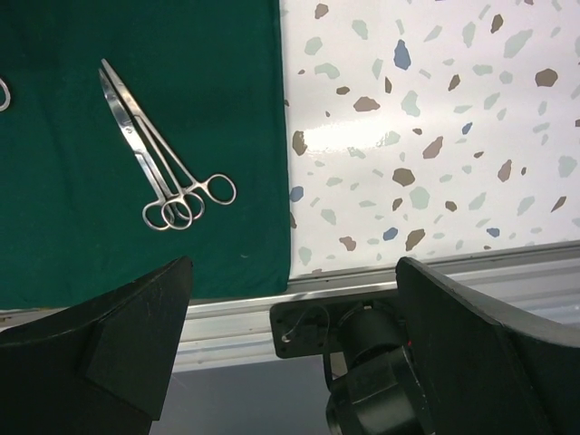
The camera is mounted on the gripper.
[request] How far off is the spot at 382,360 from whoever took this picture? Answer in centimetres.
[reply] 27.3
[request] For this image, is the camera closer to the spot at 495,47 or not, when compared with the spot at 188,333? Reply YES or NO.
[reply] YES
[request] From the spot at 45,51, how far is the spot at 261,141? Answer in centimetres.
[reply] 16.5
